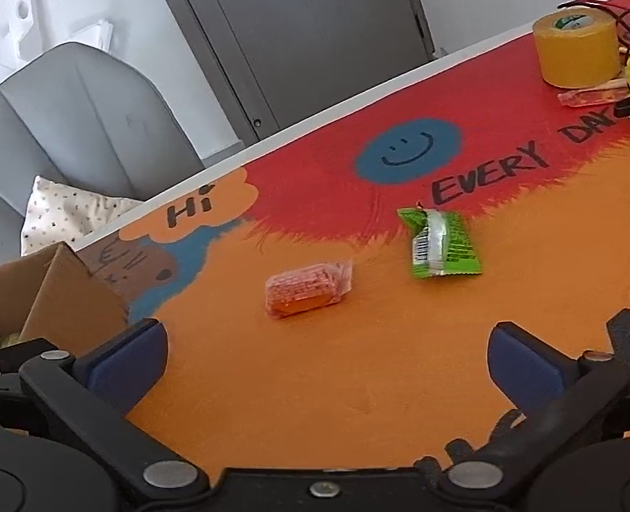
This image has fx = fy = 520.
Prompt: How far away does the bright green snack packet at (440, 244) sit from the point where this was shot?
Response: ~12.3 in.

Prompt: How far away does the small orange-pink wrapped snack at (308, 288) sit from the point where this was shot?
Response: ~13.3 in.

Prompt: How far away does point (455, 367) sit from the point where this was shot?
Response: ~10.8 in.

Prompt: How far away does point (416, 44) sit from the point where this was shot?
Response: ~77.3 in.

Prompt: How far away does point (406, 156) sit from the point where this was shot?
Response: ~17.0 in.

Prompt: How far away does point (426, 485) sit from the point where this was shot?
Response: ~2.3 in.

